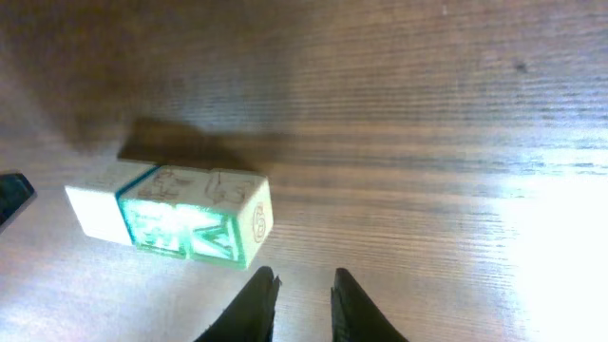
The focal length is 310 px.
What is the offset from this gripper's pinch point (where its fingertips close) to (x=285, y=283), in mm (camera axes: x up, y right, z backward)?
(-32, -9, -85)

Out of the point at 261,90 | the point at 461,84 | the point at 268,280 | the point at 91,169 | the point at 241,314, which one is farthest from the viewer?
the point at 91,169

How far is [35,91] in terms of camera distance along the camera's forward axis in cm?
16.6

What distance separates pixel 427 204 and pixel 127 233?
0.443ft

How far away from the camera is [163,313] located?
237mm

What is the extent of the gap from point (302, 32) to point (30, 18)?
0.438ft

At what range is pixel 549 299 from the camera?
13.4 cm

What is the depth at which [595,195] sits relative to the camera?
109mm

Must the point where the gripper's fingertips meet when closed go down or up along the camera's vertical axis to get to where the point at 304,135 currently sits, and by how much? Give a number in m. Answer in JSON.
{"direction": "up", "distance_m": 0.049}

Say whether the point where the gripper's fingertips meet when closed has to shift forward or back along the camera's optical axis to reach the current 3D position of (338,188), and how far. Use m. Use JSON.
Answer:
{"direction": "forward", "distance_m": 0.044}

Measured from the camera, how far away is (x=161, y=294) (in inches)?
8.90

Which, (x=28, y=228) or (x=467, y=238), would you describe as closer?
(x=467, y=238)

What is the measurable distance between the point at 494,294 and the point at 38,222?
0.986 ft

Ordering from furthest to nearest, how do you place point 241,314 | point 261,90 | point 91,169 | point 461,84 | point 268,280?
point 91,169 > point 261,90 > point 461,84 > point 268,280 > point 241,314

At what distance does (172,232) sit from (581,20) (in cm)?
15.9

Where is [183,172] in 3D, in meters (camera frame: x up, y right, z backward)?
(-0.001, -0.057, -0.149)

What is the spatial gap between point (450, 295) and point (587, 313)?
53mm

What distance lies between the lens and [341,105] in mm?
121

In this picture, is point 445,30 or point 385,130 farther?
point 385,130

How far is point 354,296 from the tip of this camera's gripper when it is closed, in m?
0.026

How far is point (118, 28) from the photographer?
0.133 meters

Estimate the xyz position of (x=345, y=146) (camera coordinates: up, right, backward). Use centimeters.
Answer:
(1.0, 1.8, -12.8)

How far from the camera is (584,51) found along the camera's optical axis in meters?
0.091

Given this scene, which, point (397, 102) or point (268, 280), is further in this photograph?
point (397, 102)

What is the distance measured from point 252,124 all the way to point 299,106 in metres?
0.024

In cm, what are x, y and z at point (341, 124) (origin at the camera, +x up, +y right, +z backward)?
(1.8, 1.6, -12.4)

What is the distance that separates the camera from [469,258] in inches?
5.35
